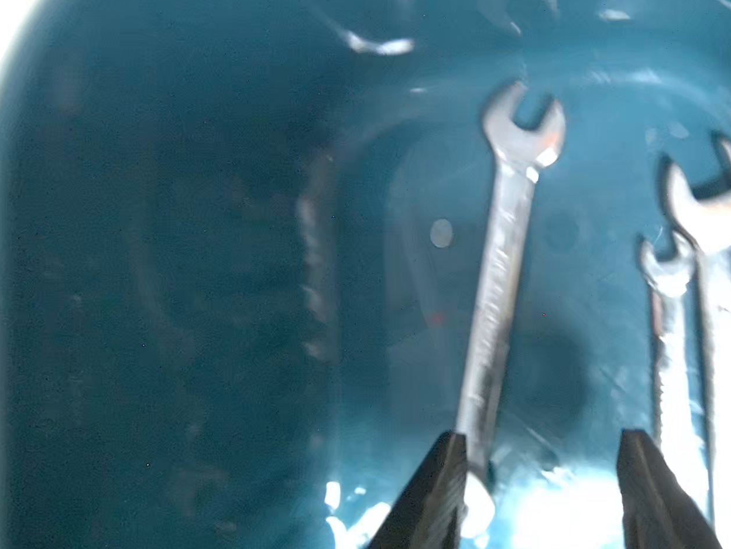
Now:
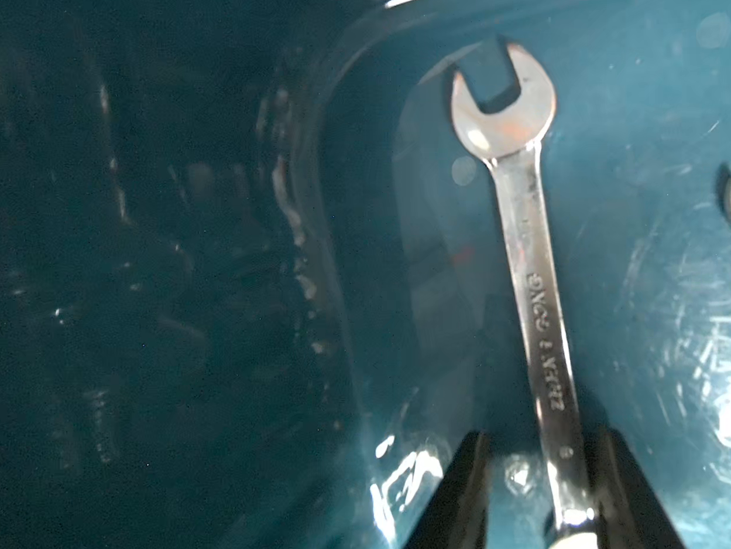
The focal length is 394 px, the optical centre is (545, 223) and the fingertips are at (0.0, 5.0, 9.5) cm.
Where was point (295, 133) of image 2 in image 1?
[322, 180]
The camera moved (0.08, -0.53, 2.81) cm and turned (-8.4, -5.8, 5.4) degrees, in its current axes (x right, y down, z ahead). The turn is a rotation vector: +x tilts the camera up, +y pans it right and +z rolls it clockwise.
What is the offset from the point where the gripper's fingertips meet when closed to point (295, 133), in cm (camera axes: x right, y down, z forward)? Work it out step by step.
Same point in image 1: (322, 180)
Lens distortion: small
Without the rotation = (322, 180) rotated by (8.4, 5.8, -5.4) degrees = (362, 143)
Parallax in x = 362 - 295 = 67 px
Pixels from centre = 362 - 545 = -183 px
Depth = (focal length · move right - pixels from centre · move ahead) / parallax = (394 · 0.08 - (-183) · 2.81) / 67 = (31.52 - (-514.23)) / 67 = 545.75 / 67 = 8.1 cm
Right of the camera ≈ -5.2 cm
Down from the camera ≈ -1.7 cm
From the fingertips = (right, down, depth) - fingertips = (-5.2, -1.7, 8.1) - (0.0, 5.0, 9.5) = (-5.2, -6.7, -1.4) cm
Between the fingers? no
